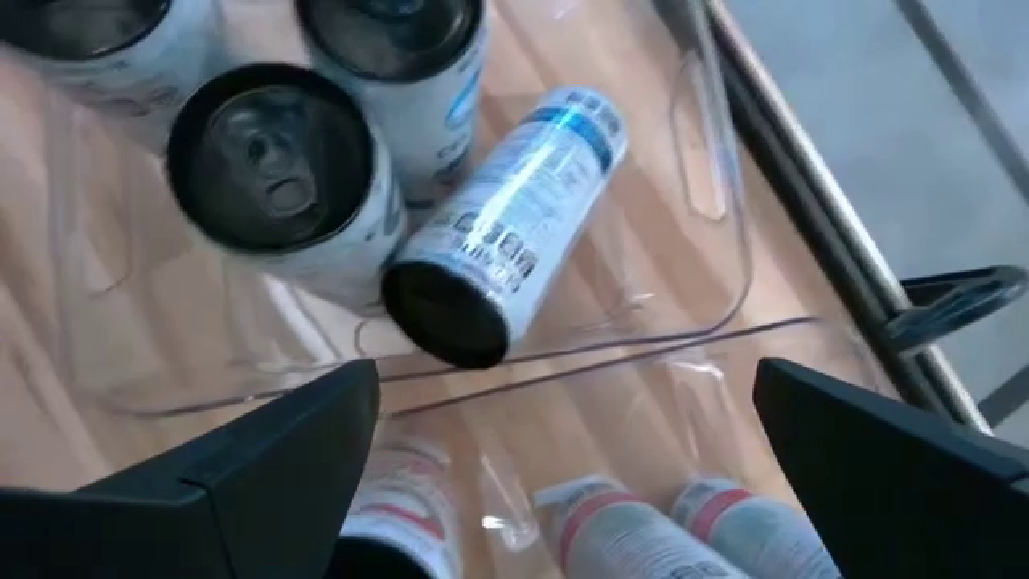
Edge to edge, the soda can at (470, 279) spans 5.2 cm.
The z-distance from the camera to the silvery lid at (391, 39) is 14.8 cm.
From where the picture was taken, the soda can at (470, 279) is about 18.0 cm away.
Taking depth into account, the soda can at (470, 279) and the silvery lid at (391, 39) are 7.7 cm apart.
